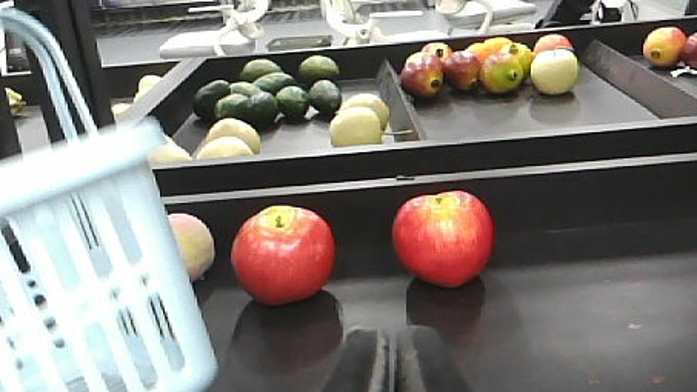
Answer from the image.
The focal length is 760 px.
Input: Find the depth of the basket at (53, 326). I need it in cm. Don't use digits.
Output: forty-one centimetres
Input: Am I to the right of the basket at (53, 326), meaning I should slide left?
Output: yes
